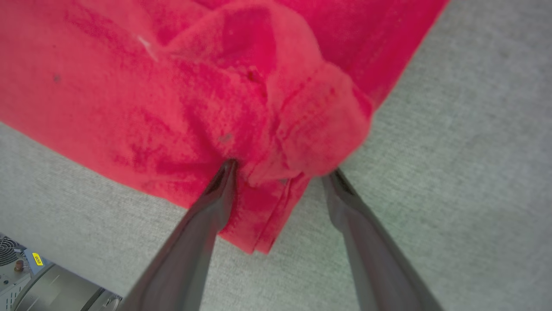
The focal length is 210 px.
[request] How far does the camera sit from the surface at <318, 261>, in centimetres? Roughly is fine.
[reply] approx. 10 cm
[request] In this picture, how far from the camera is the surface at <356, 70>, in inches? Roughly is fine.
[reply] approx. 3 in
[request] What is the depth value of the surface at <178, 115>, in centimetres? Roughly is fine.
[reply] approx. 9 cm
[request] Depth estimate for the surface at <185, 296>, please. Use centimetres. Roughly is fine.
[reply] approx. 6 cm
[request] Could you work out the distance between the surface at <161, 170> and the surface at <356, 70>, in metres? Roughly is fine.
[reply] approx. 0.09 m
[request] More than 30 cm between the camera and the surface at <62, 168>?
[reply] no
